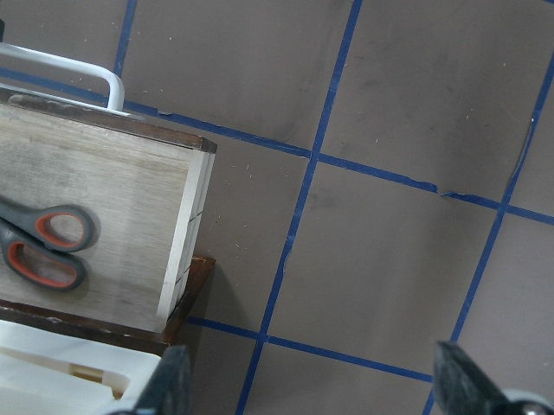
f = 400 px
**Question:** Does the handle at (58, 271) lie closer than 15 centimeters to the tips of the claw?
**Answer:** no

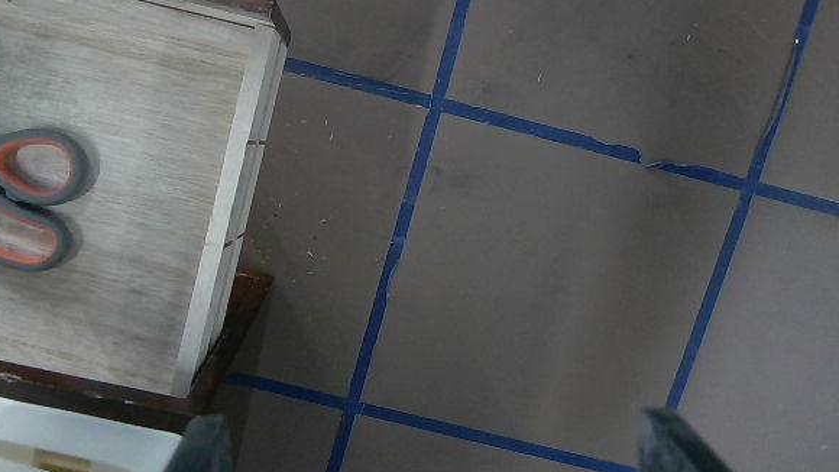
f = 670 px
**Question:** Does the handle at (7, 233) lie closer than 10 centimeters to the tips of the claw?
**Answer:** no

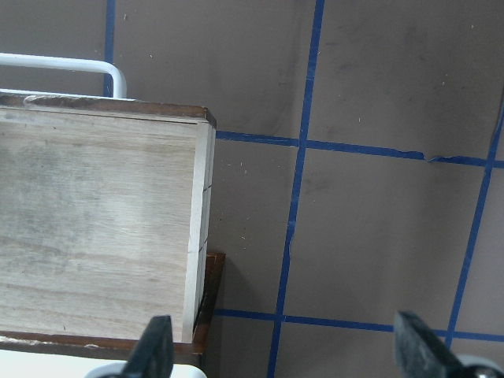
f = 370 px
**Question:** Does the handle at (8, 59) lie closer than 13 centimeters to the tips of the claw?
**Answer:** no

